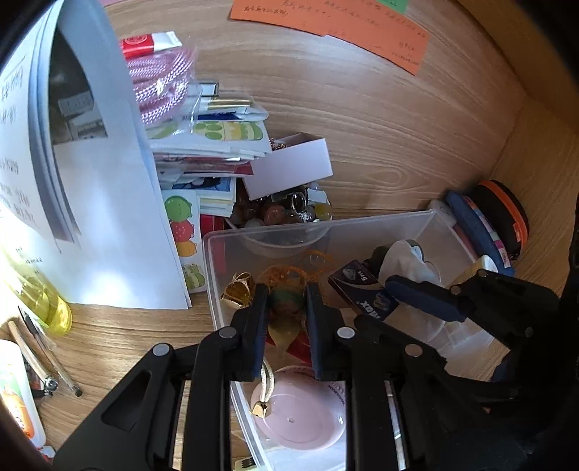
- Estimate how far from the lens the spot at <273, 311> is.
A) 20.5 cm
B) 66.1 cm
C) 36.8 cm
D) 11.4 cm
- D
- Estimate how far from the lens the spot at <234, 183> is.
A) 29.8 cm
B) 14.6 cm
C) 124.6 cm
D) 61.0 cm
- B
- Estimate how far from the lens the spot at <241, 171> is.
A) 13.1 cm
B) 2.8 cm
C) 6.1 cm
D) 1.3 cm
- A
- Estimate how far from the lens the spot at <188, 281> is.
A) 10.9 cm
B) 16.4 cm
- B
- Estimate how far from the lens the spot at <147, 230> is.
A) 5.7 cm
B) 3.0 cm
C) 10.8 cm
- C
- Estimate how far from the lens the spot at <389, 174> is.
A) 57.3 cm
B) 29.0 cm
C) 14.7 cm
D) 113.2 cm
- B
